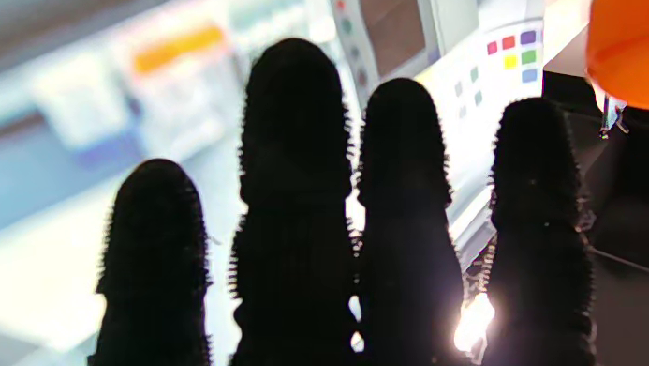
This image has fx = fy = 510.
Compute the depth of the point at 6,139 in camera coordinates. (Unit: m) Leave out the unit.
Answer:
0.540
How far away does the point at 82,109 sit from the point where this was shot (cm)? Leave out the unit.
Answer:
57.6
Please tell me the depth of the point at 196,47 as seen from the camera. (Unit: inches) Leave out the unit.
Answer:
25.3
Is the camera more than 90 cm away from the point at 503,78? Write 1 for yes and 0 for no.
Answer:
1
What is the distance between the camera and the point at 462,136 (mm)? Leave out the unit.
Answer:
1205
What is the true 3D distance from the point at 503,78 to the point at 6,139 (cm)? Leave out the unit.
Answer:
112.8
